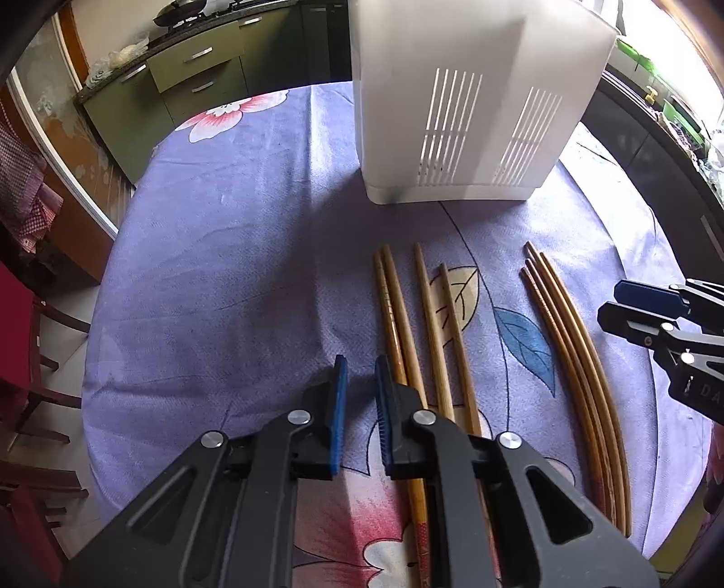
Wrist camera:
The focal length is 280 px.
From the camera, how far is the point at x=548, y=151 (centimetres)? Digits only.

13.2

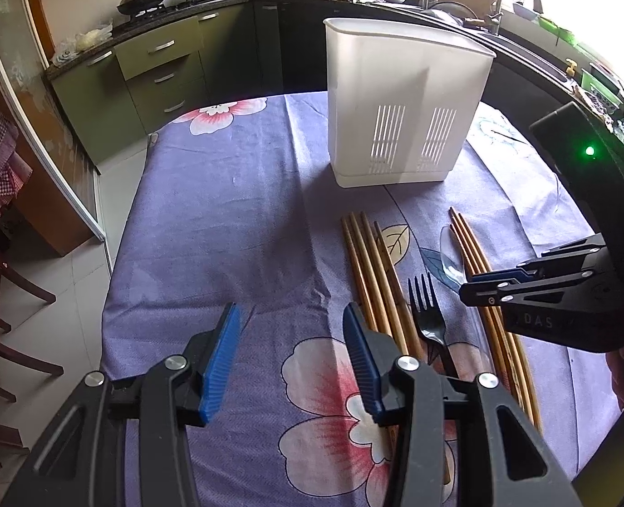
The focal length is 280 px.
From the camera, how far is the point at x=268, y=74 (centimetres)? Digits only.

156.6

